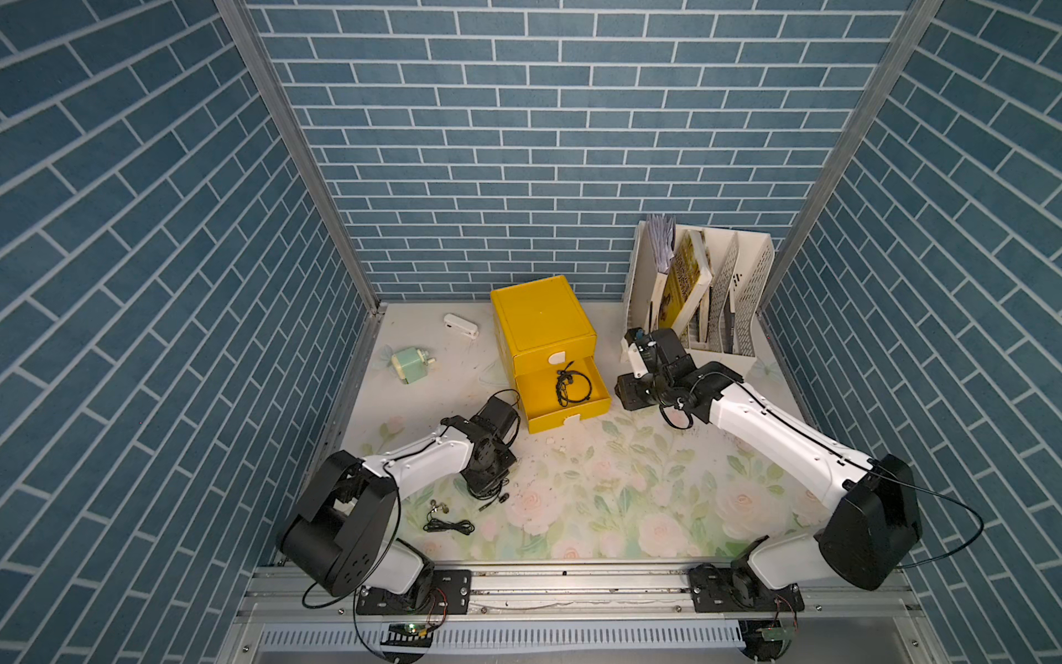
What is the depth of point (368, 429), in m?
0.967
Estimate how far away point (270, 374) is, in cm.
81.5
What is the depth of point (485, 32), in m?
0.746
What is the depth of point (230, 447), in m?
0.713
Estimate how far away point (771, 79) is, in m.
0.811
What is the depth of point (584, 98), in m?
0.832
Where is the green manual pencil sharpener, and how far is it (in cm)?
(411, 365), 100.2 cm
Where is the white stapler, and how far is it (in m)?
(469, 328), 1.133 m
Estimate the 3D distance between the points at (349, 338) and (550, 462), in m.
0.670
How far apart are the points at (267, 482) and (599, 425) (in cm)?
70.3
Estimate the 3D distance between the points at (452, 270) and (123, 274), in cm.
71.6
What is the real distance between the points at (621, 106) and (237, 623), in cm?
122.1
